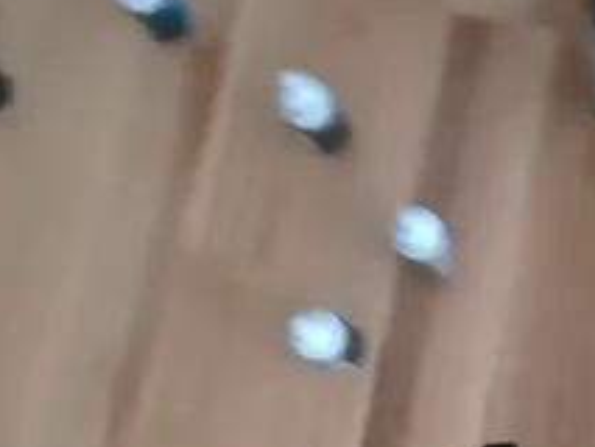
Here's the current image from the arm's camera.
Prompt: Find the depth of pixel 400,409. Measure in cm. Tell me briefly.
Response: By my estimate, pixel 400,409 is 33.6 cm from the camera.

Prompt: At what distance from the camera does pixel 118,423 appear (cm)? Tell me briefly.
Response: Pixel 118,423 is at a depth of 36.8 cm.

Prompt: Find the distance between pixel 163,208 and the camera. Measure in cm. Use a full sentence.
Response: The distance between the camera and pixel 163,208 comes out to 38.8 cm.

Prompt: What is the distance between the camera and pixel 551,37 (cm)? Tell me briefly.
Response: The camera is separated from pixel 551,37 by 35.9 cm.

Prompt: Can you measure pixel 303,409 to pixel 163,208 (cm)? Use a full sentence.
Response: The actual distance between pixel 303,409 and pixel 163,208 is close to 10.0 cm.

Prompt: How much distance separates the camera from pixel 481,129 (cm)? Use a full sentence.
Response: From the viewpoint of this photo, pixel 481,129 is 35.7 cm away.

Prompt: For the log: distance between pixel 551,37 and pixel 132,264 (cm)? Tell me briefly.
Response: The distance of pixel 551,37 from pixel 132,264 is about 18.8 cm.

